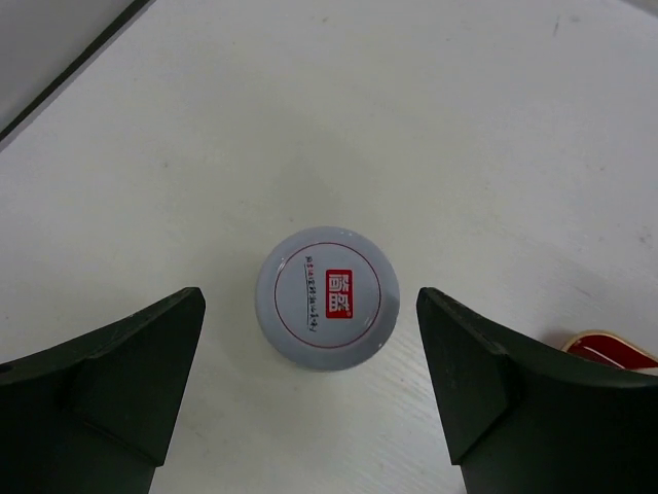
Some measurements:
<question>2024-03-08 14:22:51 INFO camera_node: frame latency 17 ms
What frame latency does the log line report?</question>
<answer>The log line reports a frame latency of 17 ms.</answer>
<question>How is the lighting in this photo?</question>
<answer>The lighting is rather dim, leaving the pale surface looking greyish.</answer>
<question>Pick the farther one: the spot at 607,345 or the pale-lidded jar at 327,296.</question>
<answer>The spot at 607,345</answer>
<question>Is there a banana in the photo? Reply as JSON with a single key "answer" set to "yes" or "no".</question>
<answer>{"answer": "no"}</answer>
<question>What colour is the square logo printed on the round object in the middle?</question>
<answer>Red</answer>
